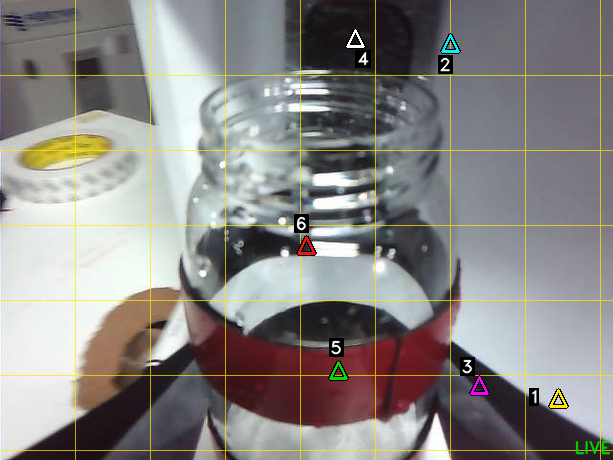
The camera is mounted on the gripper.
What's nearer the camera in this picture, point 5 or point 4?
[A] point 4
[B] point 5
B
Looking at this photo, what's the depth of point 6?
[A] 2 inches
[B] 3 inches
B
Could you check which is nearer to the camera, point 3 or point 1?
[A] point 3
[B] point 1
A
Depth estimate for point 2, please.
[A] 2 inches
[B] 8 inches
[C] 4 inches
C
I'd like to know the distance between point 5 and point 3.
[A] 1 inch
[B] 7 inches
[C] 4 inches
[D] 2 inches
A
